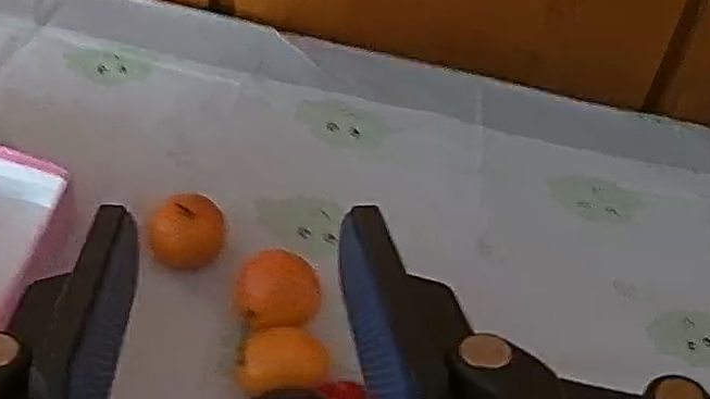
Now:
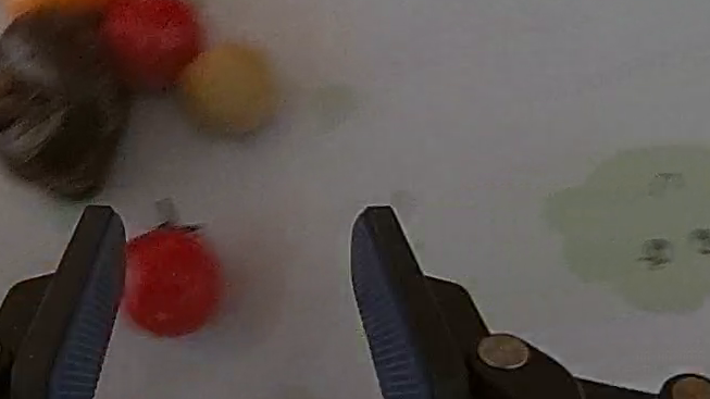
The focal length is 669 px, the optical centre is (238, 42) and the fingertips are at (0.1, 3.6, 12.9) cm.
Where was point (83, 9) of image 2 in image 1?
[308, 390]
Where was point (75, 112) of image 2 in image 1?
out of view
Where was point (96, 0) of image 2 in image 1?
[312, 385]
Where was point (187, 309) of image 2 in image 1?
out of view
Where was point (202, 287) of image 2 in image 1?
out of view
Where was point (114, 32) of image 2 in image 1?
out of view
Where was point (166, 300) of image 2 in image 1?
out of view
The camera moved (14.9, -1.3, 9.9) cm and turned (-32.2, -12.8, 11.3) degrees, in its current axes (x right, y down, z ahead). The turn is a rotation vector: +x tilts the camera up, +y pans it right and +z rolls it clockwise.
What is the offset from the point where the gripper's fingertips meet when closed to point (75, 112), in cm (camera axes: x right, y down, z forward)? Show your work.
Match in image 1: out of view, so can't triangulate
Estimated depth ≈ 15.5 cm
Right of the camera = (x - centre x) * depth / focal length = (75 - 238) * 15.5 / 669 = -3.8 cm
Down from the camera = (y - centre y) * depth / focal length = (112 - 42) * 15.5 / 669 = 1.6 cm
Offset = (right, down, depth) - fingertips = (-3.8, 1.6, 15.5) - (0.1, 3.6, 12.9) = (-3.9, -2.0, 2.6) cm
Would closing now pinch that exact spot? no
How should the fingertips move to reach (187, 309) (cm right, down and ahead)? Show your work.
Match in image 1: out of view, so can't triangulate
Estimated depth ≈ 14.4 cm
Right of the camera ≈ -1.2 cm
Down from the camera ≈ 6.1 cm
Offset = (right, down, depth) - fingertips = (-1.2, 6.1, 14.4) - (0.1, 3.6, 12.9) = (-1.3, 2.5, 1.5) cm
Would closing now pinch that exact spot? no
